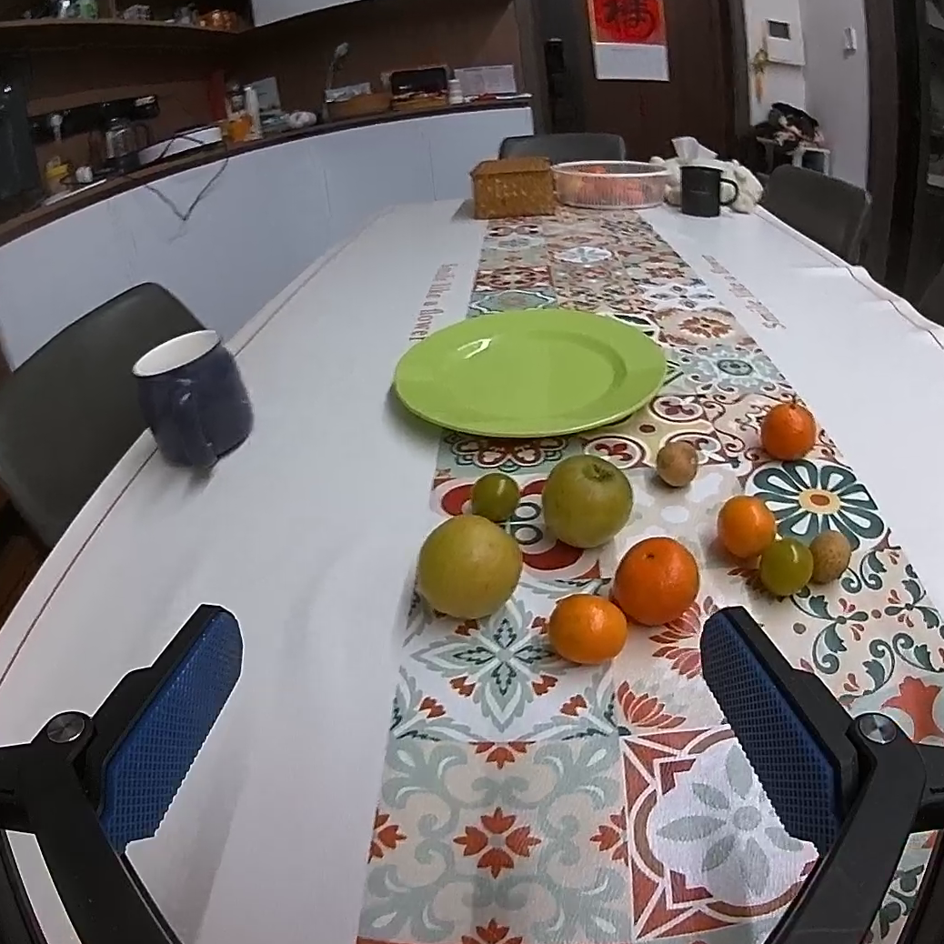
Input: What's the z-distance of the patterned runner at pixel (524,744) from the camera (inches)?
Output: about 8.3 inches
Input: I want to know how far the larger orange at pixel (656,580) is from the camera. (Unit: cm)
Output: about 23.9 centimetres
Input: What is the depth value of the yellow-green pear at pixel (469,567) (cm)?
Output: about 24.7 centimetres
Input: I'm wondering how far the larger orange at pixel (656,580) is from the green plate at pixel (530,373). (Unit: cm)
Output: about 25.8 centimetres
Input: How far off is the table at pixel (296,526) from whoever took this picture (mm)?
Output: about 343 millimetres
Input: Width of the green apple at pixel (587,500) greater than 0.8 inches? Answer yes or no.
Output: yes
